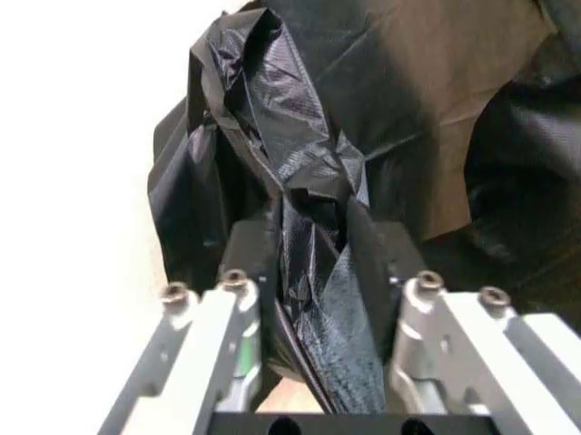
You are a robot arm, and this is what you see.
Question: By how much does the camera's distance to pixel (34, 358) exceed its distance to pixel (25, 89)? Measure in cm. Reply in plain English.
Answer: Along the depth axis, pixel (34, 358) lies beyond pixel (25, 89) by 6.0 cm.

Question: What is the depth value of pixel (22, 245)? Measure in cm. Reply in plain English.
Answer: From the lens, pixel (22, 245) is about 21.6 cm away.

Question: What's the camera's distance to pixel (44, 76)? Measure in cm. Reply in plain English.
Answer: The range from the camera to pixel (44, 76) is 19.0 cm.

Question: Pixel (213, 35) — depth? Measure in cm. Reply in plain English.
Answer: Looking through the camera, pixel (213, 35) is about 13.7 cm away.

